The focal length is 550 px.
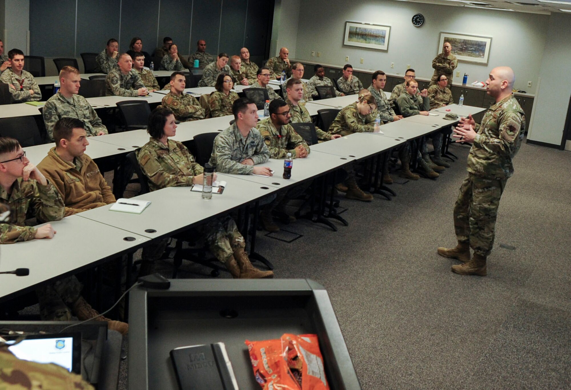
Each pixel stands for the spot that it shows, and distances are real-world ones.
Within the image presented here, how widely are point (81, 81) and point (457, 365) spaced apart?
538 centimetres

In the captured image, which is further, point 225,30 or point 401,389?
point 225,30

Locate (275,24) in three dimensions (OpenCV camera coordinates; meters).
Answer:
(-0.26, -4.19, 13.59)

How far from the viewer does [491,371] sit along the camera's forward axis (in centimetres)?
308

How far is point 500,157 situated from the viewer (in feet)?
12.9

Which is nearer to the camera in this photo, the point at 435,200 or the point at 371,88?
the point at 435,200

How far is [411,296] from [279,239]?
4.24ft

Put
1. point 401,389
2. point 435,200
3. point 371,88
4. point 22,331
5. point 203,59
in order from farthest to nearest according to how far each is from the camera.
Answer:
point 203,59
point 371,88
point 435,200
point 401,389
point 22,331

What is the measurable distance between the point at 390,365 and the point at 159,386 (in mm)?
2293

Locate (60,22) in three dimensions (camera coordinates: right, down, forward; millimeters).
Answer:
(-3731, -2859, 9188)

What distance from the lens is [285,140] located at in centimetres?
503

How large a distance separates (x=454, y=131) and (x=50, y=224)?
3.00 meters

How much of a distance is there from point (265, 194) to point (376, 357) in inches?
49.6

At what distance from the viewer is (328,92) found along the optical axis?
30.1ft

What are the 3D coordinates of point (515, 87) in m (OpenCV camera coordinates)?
(4.92, -2.30, 11.83)

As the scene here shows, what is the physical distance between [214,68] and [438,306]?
631 centimetres

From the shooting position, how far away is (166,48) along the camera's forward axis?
34.8ft

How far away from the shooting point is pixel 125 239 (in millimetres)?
2721

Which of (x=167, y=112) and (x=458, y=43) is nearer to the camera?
(x=167, y=112)

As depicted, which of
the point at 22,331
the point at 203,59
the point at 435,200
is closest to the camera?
the point at 22,331

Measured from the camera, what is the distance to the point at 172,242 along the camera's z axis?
14.8 feet

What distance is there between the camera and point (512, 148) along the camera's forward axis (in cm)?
392

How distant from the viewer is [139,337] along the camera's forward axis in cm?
95
